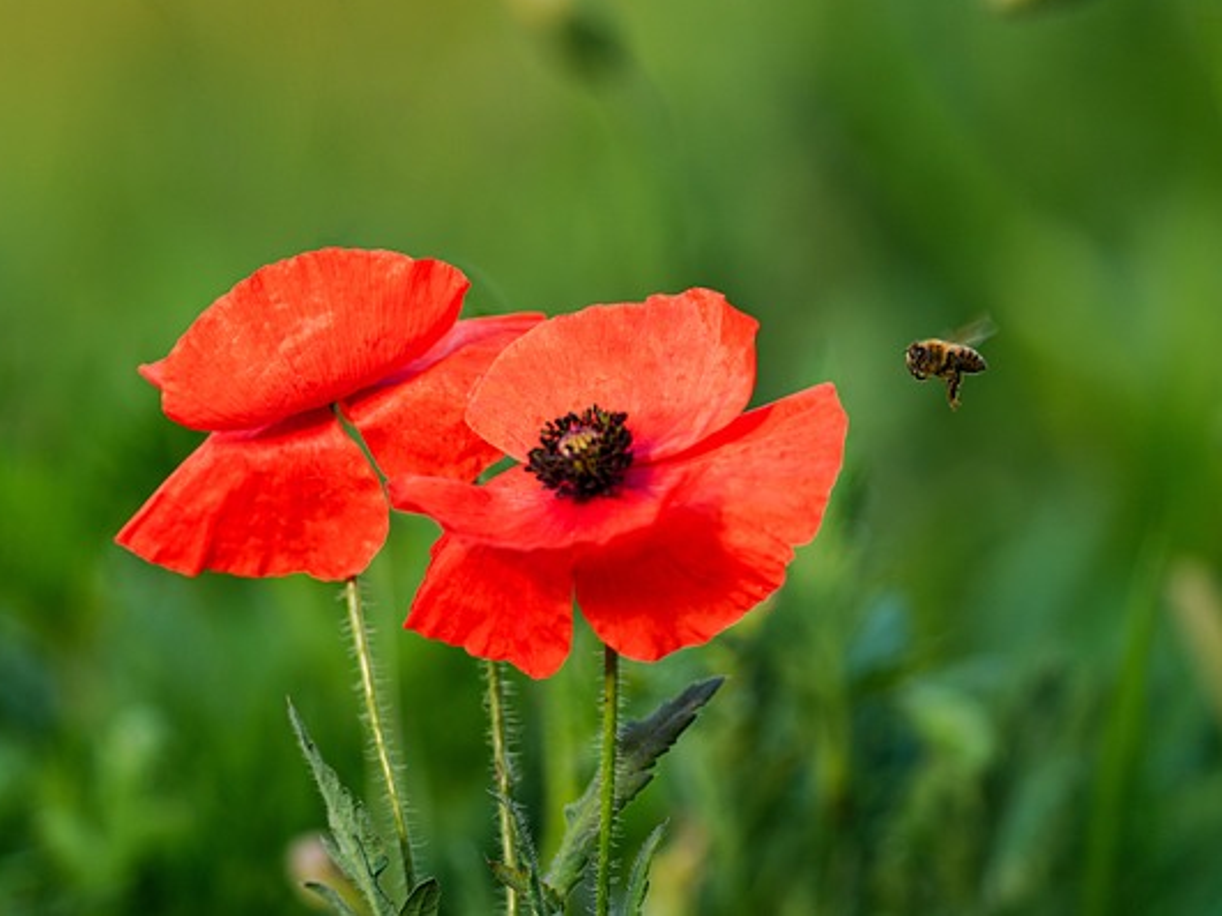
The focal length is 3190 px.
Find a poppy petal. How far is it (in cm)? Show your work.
Location: (304, 337)
Edge pixels: (164, 392), (463, 275)
Span in pixels = √((463 − 164)² + (392 − 275)²) = 321 px
Actual span ≈ 4.7 cm
Depth = focal length × actual span / span in pixels = 3190 × 4.7 / 321 = 46.7 cm
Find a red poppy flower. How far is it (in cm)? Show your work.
Location: (624, 489)
Edge pixels: (408, 622), (831, 387)
Span in pixels = √((831 − 408)² + (622 − 387)²) = 484 px
Actual span ≈ 6.8 cm
Depth = focal length × actual span / span in pixels = 3190 × 6.8 / 484 = 44.8 cm
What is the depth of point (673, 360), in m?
0.47
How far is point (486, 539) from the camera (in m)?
0.43
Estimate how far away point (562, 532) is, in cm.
44.3
